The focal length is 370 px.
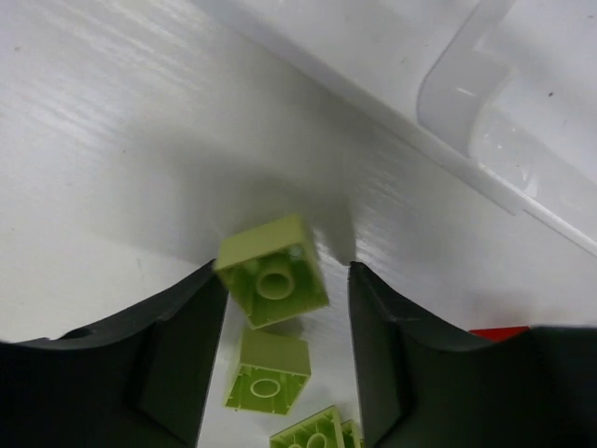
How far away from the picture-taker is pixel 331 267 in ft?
0.51

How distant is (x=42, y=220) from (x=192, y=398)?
3.49 inches

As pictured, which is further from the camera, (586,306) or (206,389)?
(586,306)

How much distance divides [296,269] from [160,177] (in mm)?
58

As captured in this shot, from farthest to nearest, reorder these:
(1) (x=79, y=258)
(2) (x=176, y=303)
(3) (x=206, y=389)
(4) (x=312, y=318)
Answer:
(4) (x=312, y=318) → (1) (x=79, y=258) → (3) (x=206, y=389) → (2) (x=176, y=303)

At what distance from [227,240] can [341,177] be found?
4.9cm

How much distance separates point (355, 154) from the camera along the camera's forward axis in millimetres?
130

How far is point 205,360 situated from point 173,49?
3.83 inches

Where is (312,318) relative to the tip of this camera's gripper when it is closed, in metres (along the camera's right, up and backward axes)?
(0.013, -0.026, -0.020)

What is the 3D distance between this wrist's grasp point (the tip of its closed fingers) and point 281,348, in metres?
0.04

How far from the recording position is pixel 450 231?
14.9 centimetres

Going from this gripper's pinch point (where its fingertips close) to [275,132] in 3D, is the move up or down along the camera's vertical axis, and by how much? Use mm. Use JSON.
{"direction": "up", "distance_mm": 49}

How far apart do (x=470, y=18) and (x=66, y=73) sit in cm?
12.2

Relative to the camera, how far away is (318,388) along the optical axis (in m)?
0.20

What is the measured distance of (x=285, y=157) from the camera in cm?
12.9

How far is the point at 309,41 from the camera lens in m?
0.11

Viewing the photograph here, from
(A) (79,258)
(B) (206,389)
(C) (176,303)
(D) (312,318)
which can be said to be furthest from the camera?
(D) (312,318)

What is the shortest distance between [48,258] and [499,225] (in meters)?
0.18

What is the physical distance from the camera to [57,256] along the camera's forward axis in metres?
0.14

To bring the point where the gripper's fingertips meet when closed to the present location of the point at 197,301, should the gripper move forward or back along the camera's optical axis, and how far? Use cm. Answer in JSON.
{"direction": "back", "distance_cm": 4.2}

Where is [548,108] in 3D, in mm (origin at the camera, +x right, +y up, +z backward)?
(84, 40, -122)

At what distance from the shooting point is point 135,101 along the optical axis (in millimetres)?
116

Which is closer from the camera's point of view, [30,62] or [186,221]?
[30,62]

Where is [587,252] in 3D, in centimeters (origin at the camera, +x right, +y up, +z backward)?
(12.6, -1.1, -15.8)

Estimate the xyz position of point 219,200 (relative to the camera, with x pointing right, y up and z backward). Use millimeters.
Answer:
(-29, 10, -135)

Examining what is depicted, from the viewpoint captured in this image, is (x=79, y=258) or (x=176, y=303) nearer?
(x=176, y=303)

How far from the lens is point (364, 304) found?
0.11m
